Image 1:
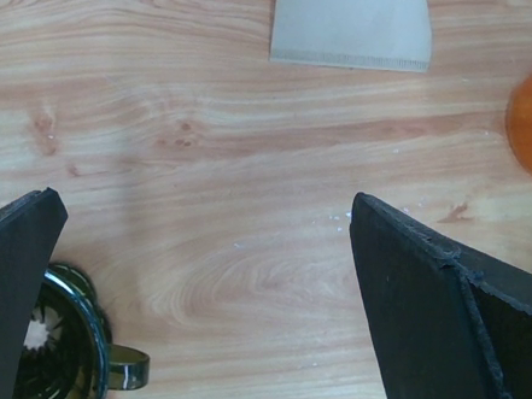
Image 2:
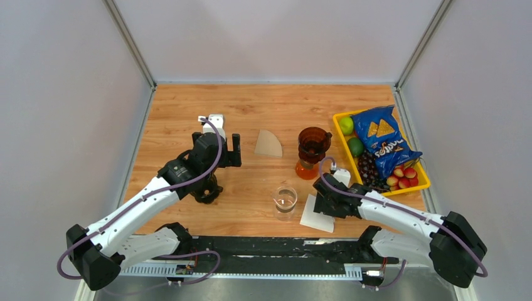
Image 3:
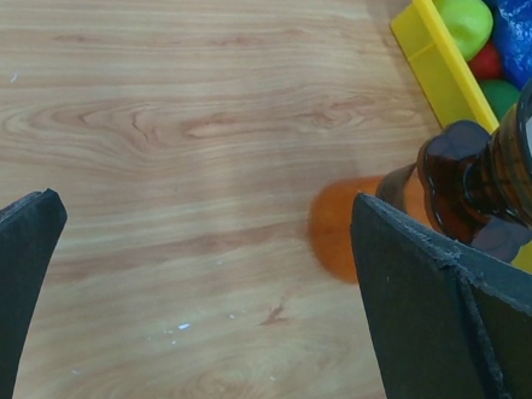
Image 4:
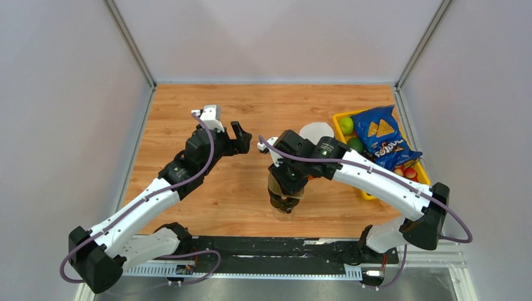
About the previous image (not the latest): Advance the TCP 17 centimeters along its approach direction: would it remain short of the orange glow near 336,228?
No.

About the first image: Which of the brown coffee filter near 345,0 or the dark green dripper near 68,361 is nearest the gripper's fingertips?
dark green dripper

